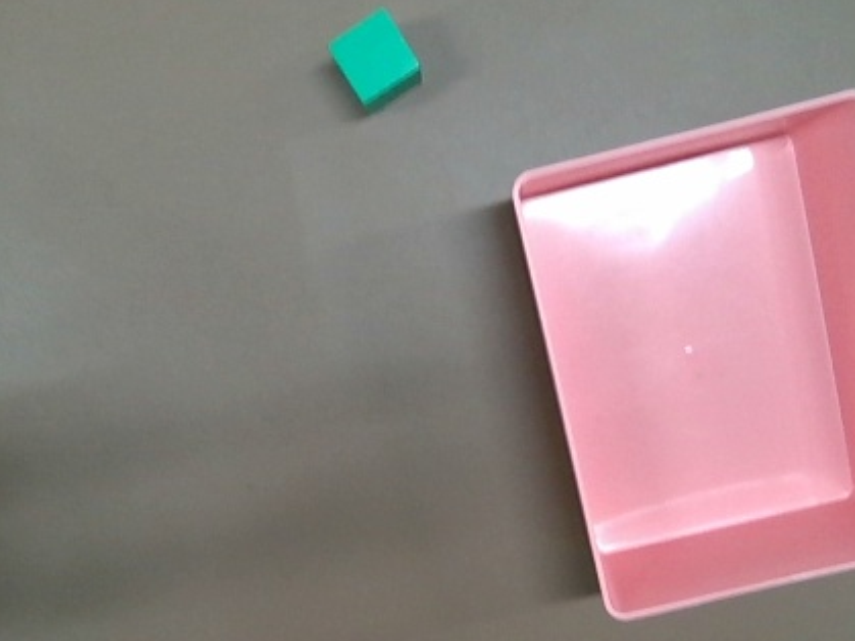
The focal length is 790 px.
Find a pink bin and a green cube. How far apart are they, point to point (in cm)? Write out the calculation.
Pink bin: at (713, 266), depth ≈ 62.2 cm
Green cube: at (372, 54), depth ≈ 55.9 cm
Offset across the image ≈ 30.1 cm
Depth offset = 62.2 - 55.9 = 6.3 cm
Distance = sqrt(offset across the image^2 + depth offset^2) = sqrt(30.1^2 + 6.3^2) = 30.8 cm
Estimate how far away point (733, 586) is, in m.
0.57
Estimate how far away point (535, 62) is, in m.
0.60
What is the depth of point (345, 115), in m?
0.61
